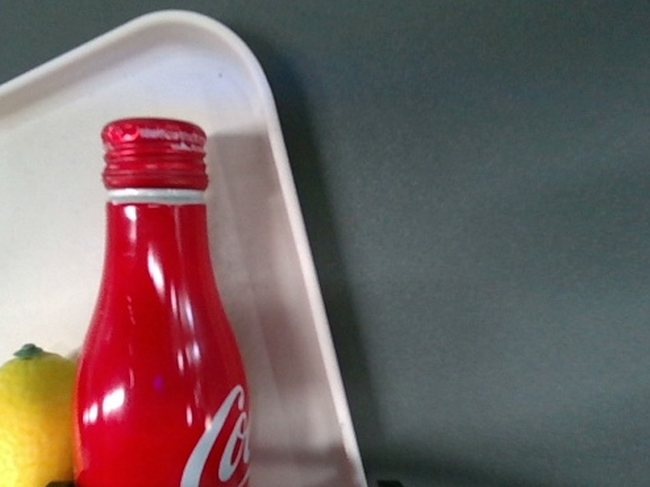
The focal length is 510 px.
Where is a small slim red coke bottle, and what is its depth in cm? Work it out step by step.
Position in the image: (161, 433)
Endpoints: (78, 375), (245, 375)
Size in the image = 245 - 78 = 167 px
Actual size ≈ 4.5 cm
Distance from the camera = focal length · actual size / size in the image = 510 · 4.5 / 167 = 13.7 cm
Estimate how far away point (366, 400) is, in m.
0.17
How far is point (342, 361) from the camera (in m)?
0.17
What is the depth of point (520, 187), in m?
0.14
